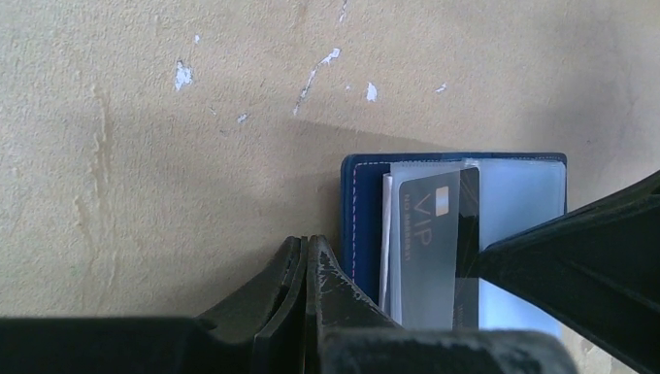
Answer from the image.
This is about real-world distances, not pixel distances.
> How far apart, point to point, are pixel (352, 193) and pixel (487, 240)? Roughly is fine. Answer in a sentence.
It comes to 76 millimeters.
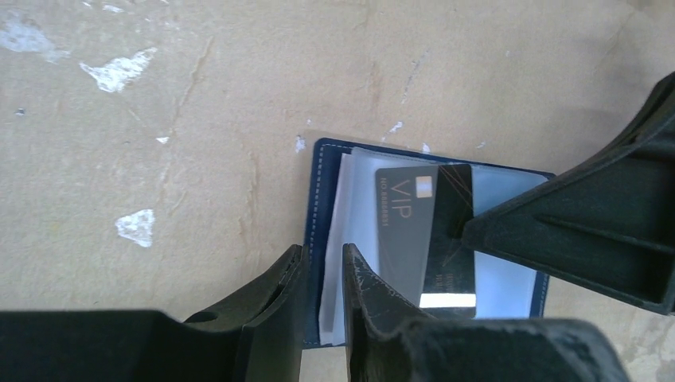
> How far apart, point to point, are pixel (120, 138) and pixel (159, 108)? Roughly is fine. Answer in a sentence.
It comes to 21 millimeters.
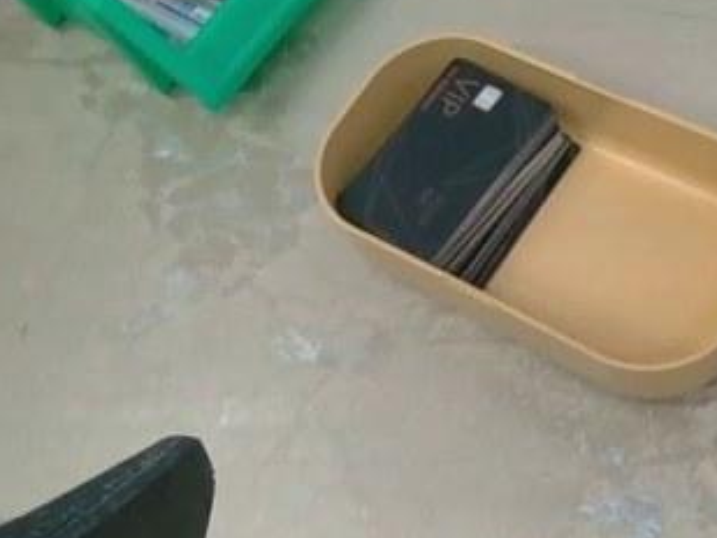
> How far apart, point to point, are pixel (330, 3) and pixel (70, 137)? Roughly is fine. Answer in a sentence.
It comes to 146 millimeters.
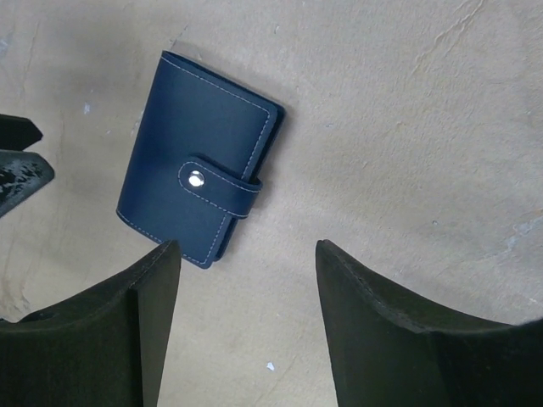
> How far apart, point to point, are pixel (365, 136) and pixel (19, 75)? Roughly is fine. Answer in a sentence.
It comes to 244 millimeters.
